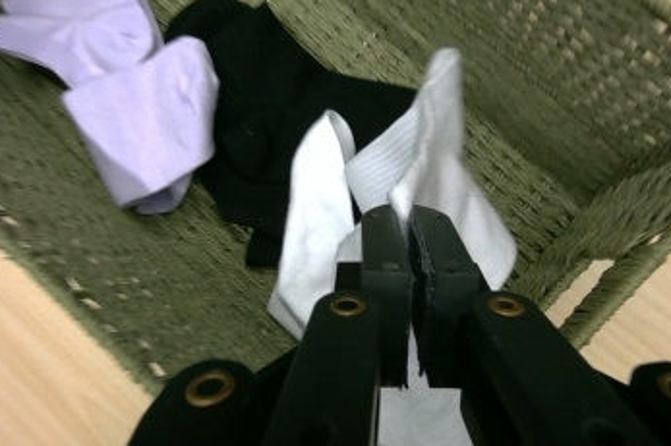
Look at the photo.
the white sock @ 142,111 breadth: 0.079 m
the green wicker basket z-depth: 0.236 m
